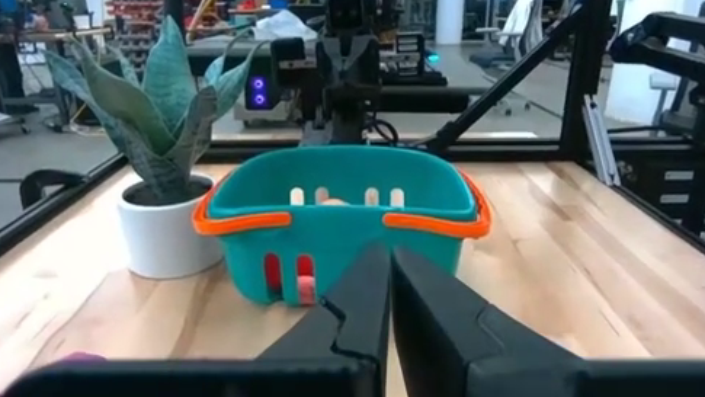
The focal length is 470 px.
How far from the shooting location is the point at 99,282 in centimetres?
43.4

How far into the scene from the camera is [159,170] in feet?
1.376

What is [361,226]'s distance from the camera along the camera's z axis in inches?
13.50

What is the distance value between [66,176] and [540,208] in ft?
2.011

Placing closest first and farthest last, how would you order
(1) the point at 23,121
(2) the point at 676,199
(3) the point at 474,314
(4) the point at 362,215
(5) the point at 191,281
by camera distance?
1. (3) the point at 474,314
2. (4) the point at 362,215
3. (5) the point at 191,281
4. (2) the point at 676,199
5. (1) the point at 23,121

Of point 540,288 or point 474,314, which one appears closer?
point 474,314

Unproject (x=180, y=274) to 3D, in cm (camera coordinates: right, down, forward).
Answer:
(-16.0, 7.0, 43.9)

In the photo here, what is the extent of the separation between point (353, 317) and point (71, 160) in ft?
11.097

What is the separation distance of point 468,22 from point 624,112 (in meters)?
1.522

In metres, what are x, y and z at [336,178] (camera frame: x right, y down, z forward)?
(-0.018, -0.023, 0.517)

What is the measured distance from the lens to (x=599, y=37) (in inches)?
26.83

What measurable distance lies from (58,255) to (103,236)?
0.048 meters

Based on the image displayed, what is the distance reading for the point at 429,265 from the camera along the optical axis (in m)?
0.091

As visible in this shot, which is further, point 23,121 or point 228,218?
point 23,121

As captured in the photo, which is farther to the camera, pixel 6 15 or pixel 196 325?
pixel 6 15

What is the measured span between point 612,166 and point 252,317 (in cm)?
56.2

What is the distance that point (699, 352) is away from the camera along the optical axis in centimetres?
36.0

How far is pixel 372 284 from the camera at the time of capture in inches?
3.23

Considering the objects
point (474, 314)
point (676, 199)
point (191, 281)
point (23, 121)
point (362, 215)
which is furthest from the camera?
point (23, 121)

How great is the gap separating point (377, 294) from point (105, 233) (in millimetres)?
520

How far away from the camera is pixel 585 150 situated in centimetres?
75.3

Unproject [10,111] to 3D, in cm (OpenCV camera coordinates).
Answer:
(-270.2, -68.9, 362.2)

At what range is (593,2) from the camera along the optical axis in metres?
0.662
